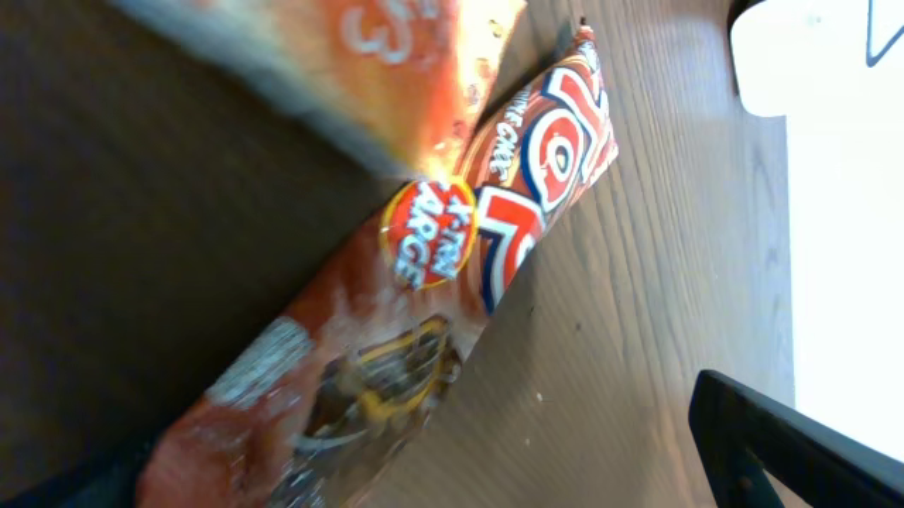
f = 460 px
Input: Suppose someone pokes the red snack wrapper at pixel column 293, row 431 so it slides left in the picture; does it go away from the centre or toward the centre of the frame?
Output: away from the centre
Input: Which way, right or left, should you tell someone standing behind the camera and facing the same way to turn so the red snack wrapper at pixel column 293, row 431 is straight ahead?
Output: left
